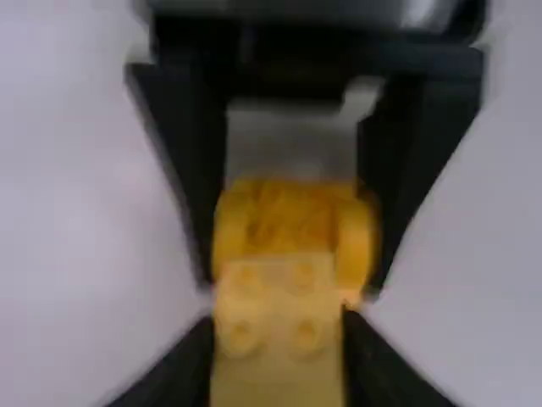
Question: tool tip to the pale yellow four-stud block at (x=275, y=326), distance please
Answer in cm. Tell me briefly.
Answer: 1.0 cm away.

